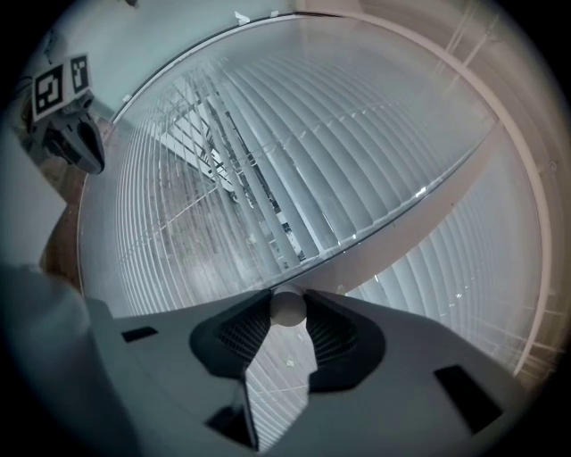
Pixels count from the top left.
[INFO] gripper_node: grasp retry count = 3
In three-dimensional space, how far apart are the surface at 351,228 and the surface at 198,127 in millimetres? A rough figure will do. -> 305
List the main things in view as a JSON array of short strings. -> ["gripper with dark jaws", "small round pale object between the jaws", "slatted window blinds", "black-and-white square markers", "second dark gripper-like device"]
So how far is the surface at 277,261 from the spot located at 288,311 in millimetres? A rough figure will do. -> 55
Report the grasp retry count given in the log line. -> The grasp retry count is 3.
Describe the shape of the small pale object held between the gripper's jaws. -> It looks round from this view.
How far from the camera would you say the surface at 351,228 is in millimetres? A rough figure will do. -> 135
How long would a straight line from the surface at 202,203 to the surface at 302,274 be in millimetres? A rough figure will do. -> 159
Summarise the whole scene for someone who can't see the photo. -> A fisheye view looks past a gripper with dark jaws towards pale slatted blinds that fill most of the picture. The jaws are at a small round pale object, and another dark device with black-and-white square markers is at the upper left.
